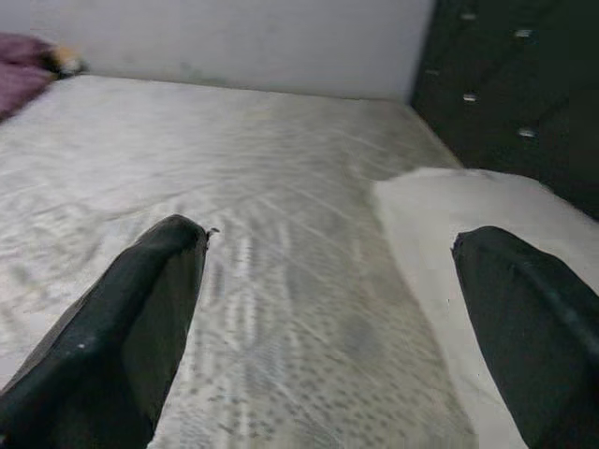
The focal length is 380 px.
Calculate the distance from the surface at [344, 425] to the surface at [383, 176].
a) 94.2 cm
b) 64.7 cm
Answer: b
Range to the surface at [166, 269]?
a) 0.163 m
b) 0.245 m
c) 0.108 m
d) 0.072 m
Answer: d
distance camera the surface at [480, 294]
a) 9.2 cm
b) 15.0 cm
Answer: a
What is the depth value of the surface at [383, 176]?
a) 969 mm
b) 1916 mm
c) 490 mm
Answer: a
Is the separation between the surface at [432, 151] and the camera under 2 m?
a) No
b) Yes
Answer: b
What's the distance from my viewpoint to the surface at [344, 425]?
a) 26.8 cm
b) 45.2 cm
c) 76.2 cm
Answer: b
